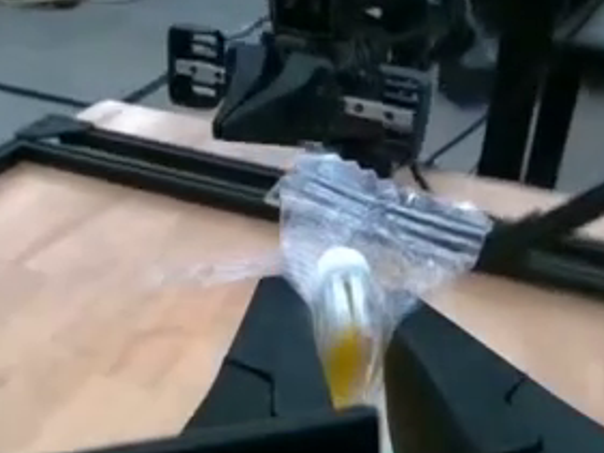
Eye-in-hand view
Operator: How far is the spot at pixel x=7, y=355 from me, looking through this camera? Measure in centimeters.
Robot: The camera is 51.6 centimeters from the spot at pixel x=7, y=355.
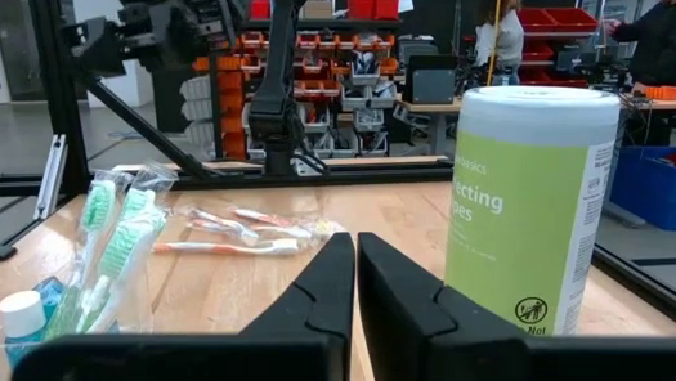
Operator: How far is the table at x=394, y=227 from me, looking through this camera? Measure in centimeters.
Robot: The camera is 59.1 centimeters from the table at x=394, y=227.
